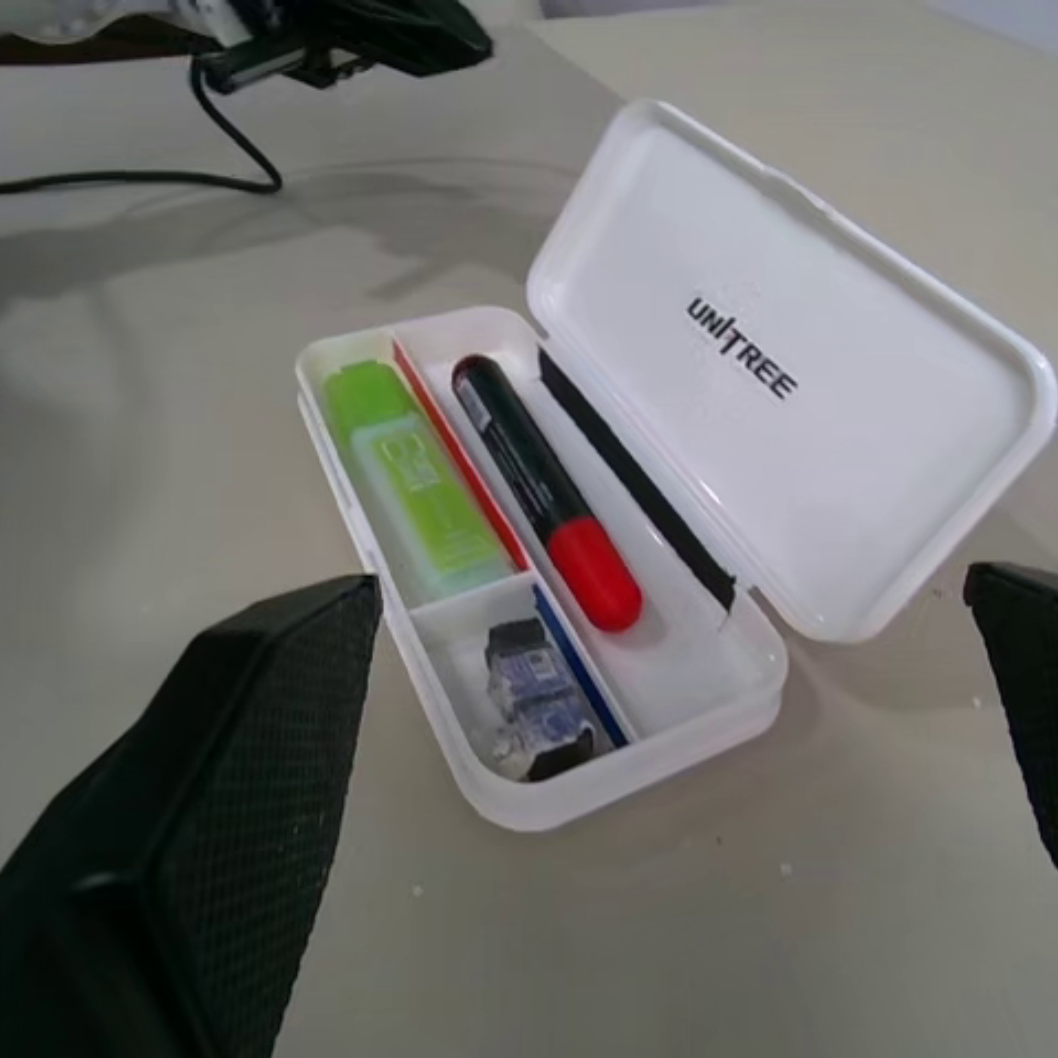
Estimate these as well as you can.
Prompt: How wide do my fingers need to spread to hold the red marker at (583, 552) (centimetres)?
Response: 1.7 centimetres.

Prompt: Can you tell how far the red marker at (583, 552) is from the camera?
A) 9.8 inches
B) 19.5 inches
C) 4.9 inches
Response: A)

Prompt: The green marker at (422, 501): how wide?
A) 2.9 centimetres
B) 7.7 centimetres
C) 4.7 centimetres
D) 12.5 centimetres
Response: A)

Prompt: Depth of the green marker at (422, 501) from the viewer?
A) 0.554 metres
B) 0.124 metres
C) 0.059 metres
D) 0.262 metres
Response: D)

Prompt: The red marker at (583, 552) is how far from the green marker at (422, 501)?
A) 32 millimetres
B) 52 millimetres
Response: B)

